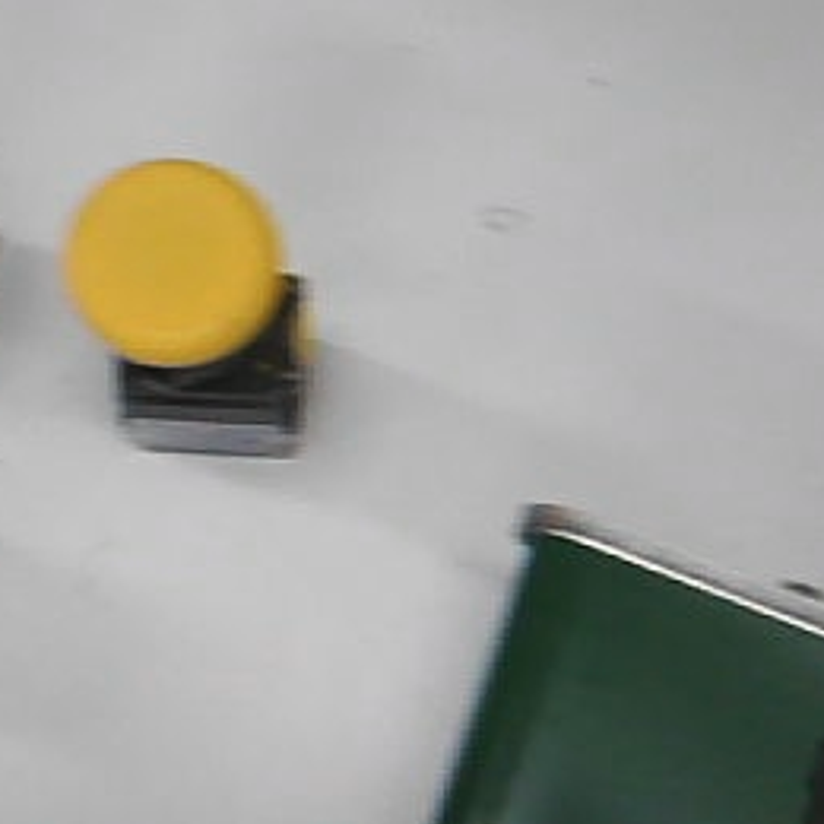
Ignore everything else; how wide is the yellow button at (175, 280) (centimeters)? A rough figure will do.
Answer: 4 cm
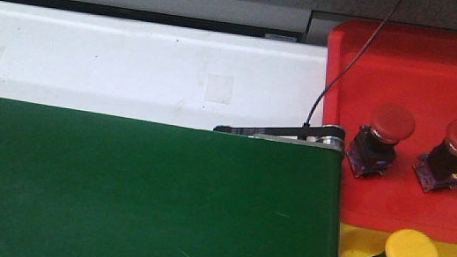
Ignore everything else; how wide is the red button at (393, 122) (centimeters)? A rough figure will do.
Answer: 4 cm
